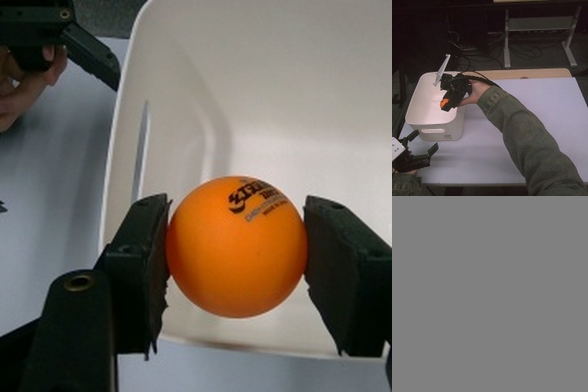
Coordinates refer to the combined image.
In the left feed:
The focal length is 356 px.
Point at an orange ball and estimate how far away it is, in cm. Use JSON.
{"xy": [239, 245], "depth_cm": 7.3}
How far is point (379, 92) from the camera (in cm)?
26.4
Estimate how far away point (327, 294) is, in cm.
7.7
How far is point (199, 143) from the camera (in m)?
0.31
